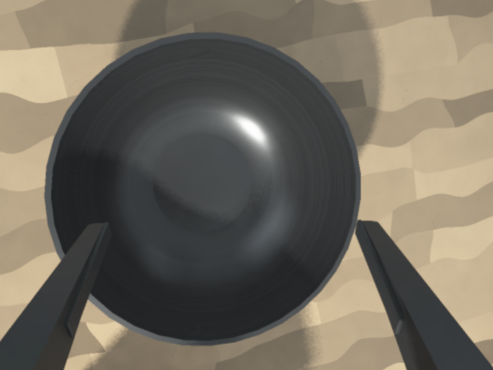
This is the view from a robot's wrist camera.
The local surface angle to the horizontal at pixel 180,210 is 0 deg.
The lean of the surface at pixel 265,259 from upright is 42 deg.
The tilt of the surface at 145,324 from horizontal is 78 deg.
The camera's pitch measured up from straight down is 14 deg.
